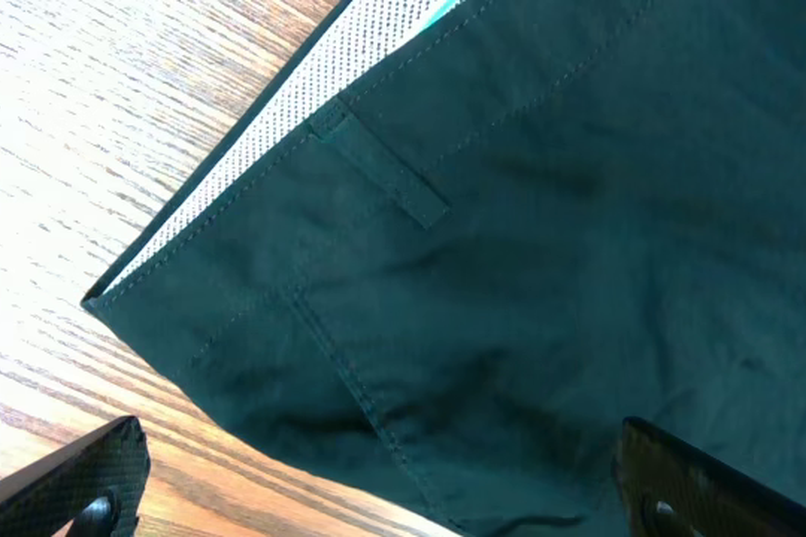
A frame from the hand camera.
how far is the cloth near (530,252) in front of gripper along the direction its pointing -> 3.6 inches
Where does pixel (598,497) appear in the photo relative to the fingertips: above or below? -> below
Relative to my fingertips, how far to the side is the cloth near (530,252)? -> 2.1 inches right
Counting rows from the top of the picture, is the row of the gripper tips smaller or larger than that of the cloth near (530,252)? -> larger
